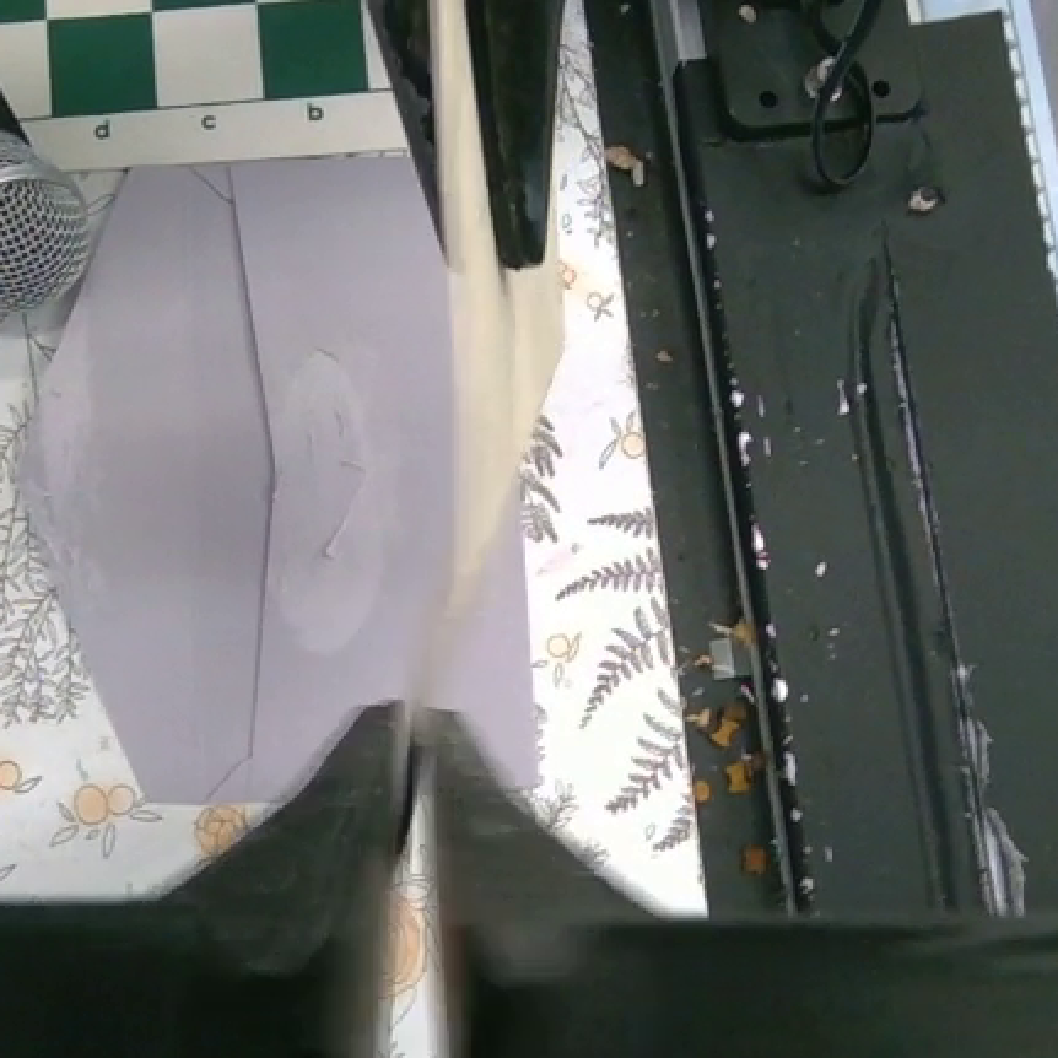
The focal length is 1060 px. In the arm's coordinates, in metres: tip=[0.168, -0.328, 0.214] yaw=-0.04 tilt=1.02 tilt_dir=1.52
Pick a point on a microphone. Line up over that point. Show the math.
Microphone: at (1, 207)
Where the gripper would land: (404, 748)
Offset right in the picture ≈ -0.122 m
Offset up in the picture ≈ 0.159 m
Picture right, in the arm's axes = (cos(yaw), sin(yaw)) = (cos(-0.04), sin(-0.04)) = (0.999, -0.040)
Picture up, in the arm's axes = (-sin(yaw), cos(yaw)) = (0.040, 0.999)
Move = offset right * picture right + offset up * picture up = -0.122 * (0.999, -0.040) + 0.159 * (0.040, 0.999) = (-0.116, 0.164) m
New position = tip + move = (0.168, -0.328) + (-0.116, 0.164) = (0.052, -0.164) m
Distance to move = sqrt((-0.116)^2 + 0.164^2) = 0.201 m
Lined up to begin with (within 0.02 m)? 0.201 >= 0.02, so no
